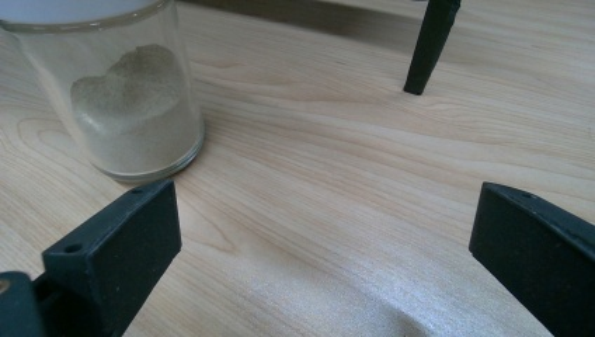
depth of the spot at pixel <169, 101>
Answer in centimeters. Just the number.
12.0
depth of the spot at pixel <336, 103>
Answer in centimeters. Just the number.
18.4
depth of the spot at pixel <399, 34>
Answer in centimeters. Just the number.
24.6
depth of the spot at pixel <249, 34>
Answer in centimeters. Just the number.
24.5
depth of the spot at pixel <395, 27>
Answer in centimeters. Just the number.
25.5
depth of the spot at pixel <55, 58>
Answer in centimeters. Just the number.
9.1
